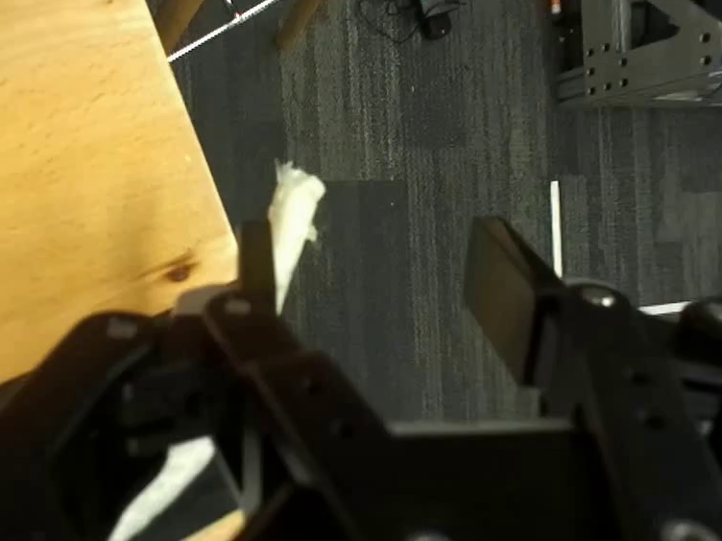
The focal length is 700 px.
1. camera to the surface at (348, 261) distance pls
approx. 1287 millimeters
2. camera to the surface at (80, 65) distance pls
approx. 247 millimeters
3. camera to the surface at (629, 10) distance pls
approx. 1385 millimeters
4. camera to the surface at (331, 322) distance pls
approx. 1275 millimeters
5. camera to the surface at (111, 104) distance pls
approx. 253 millimeters
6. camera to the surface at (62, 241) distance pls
approx. 247 millimeters
